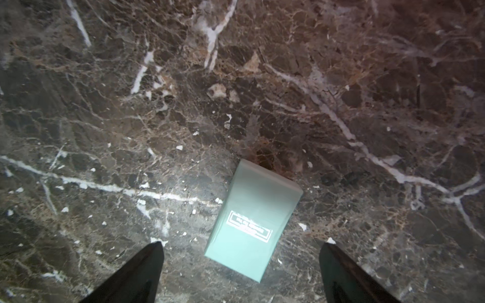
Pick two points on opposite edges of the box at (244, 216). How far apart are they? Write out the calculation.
Actual span ≈ 5.0 cm
Edges: (222, 206), (281, 234)
Span in pixels = √((281 − 222)² + (234 − 206)²) = 65 px
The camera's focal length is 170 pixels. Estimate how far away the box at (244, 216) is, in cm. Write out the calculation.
Depth = focal length × actual span / span in pixels = 170 × 5.0 / 65 = 13.1 cm
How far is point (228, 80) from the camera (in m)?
0.14
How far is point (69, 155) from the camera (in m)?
0.17
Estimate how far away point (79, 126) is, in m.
0.16
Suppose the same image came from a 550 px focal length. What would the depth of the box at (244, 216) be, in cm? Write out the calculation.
Depth = focal length × actual span / span in pixels = 550 × 5.0 / 65 = 42.3 cm
